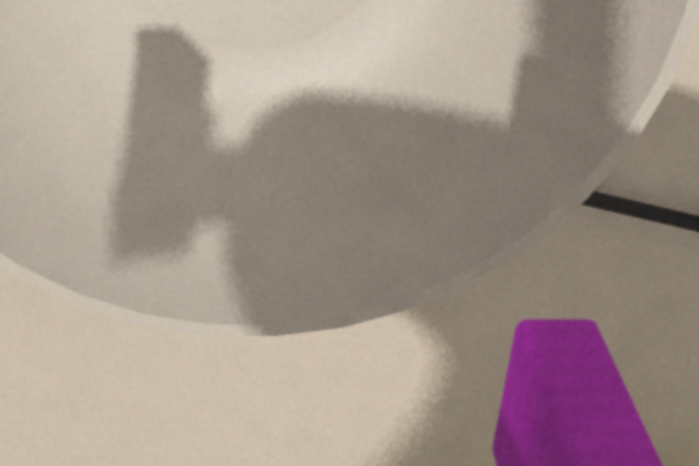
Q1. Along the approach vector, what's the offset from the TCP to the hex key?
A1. ~13.0 cm

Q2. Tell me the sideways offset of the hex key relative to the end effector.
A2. right: 12.3 cm

